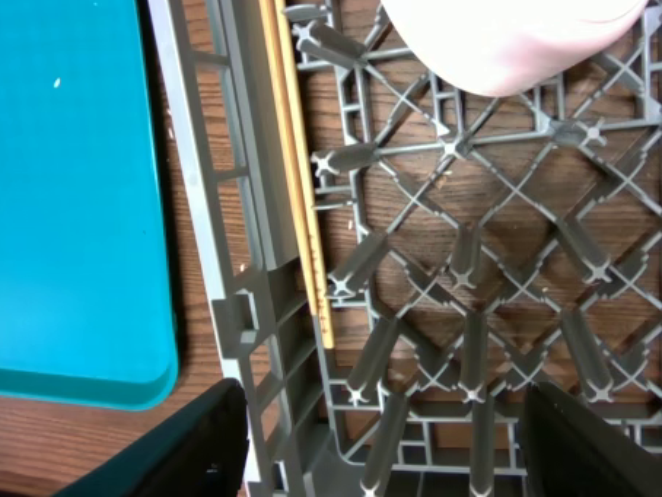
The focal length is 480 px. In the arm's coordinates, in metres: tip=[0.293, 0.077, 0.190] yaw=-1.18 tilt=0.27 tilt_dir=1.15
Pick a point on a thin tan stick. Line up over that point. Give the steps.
Thin tan stick: pixel (293, 163)
Going straight down, the gripper lands at: (446, 220)
Error right in the picture ≈ -0.084 m
Error up in the picture ≈ 0.032 m
Picture right, in the arm's axes = (cos(yaw), sin(yaw)) = (cos(-1.18), sin(-1.18)) = (0.381, -0.925)
Picture up, in the arm's axes = (-sin(yaw), cos(yaw)) = (0.925, 0.381)
Move = error right * picture right + error up * picture up = -0.084 * (0.381, -0.925) + 0.032 * (0.925, 0.381) = (-0.002, 0.090) m
Goal = tip + move = (0.293, 0.077) + (-0.002, 0.090) = (0.291, 0.167) m
Length of the move = sqrt((-0.002)^2 + 0.090^2) = 0.090 m
Lined up to begin with (within 0.02 m)? 0.090 >= 0.02, so no
